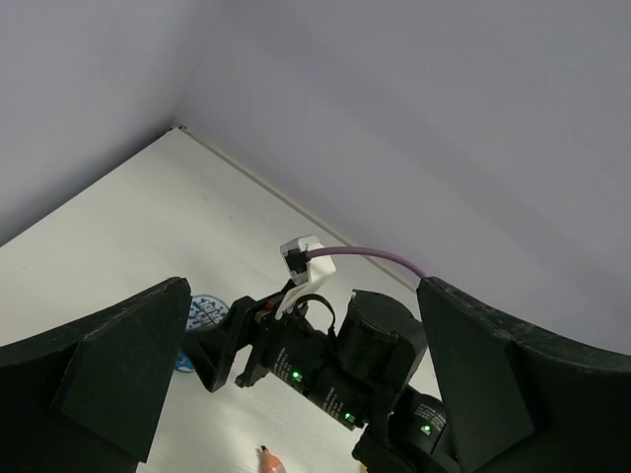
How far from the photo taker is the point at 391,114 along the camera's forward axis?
687 millimetres

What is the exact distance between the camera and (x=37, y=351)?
7.7 centimetres

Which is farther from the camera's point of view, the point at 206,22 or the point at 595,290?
the point at 595,290

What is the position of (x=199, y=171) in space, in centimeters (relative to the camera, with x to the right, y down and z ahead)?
(-21.1, -12.5, 68.5)

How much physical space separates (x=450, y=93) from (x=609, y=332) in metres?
0.67

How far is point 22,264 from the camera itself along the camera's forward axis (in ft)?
1.34

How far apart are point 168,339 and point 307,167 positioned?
675 mm

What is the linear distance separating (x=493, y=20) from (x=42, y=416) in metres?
0.70

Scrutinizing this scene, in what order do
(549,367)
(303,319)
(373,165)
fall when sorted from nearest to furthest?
(549,367) < (303,319) < (373,165)

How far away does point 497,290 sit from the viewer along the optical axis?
0.86 m

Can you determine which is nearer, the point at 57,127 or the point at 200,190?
the point at 57,127

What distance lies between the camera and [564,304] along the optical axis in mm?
844

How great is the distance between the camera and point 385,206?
79.7 cm

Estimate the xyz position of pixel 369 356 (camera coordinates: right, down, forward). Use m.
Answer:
(0.040, 0.089, 0.302)

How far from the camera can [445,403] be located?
12.6 centimetres

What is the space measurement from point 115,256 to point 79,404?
445mm

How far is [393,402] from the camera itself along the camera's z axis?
1.013 ft

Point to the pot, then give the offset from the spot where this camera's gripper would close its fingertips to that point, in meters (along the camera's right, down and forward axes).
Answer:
(205, 313), offset (-0.141, 0.078, 0.354)
